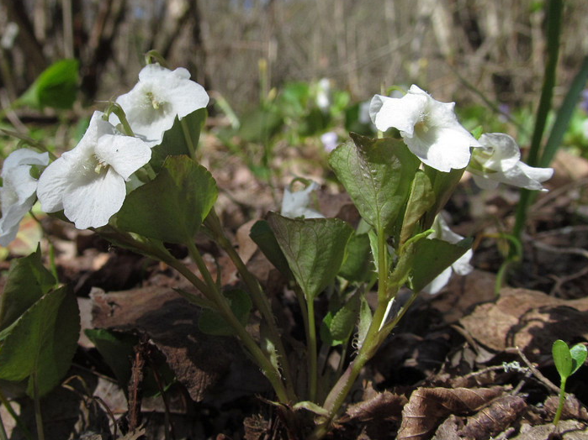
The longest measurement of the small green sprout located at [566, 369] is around 15 millimetres.
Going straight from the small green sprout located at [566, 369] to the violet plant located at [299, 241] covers 54 millimetres.
